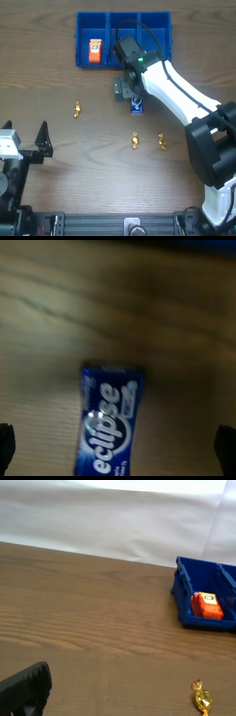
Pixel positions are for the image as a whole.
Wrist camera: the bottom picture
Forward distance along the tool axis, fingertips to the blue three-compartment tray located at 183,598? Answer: 30.2 cm
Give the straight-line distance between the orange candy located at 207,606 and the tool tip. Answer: 31.6 cm
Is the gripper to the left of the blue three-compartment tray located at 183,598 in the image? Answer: yes
